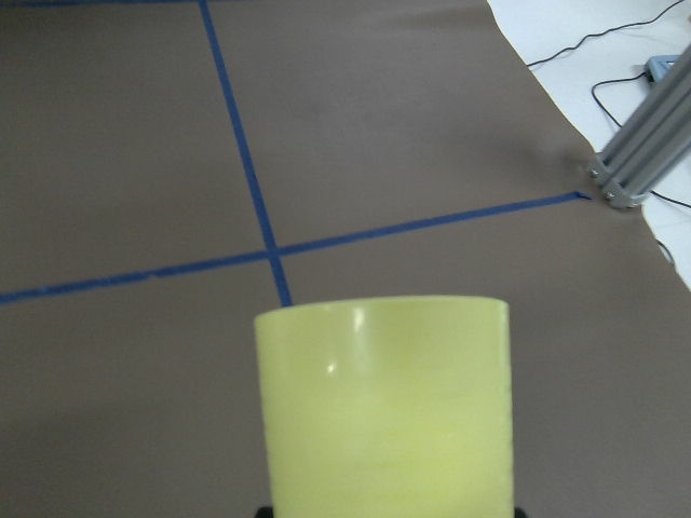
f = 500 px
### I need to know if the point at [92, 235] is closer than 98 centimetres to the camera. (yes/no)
yes

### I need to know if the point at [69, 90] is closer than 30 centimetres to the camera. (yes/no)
no

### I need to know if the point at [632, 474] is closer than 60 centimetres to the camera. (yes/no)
yes

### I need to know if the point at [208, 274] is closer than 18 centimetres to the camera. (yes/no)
no

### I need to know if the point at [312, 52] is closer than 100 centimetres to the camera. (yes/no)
yes

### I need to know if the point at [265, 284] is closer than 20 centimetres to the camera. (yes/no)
no

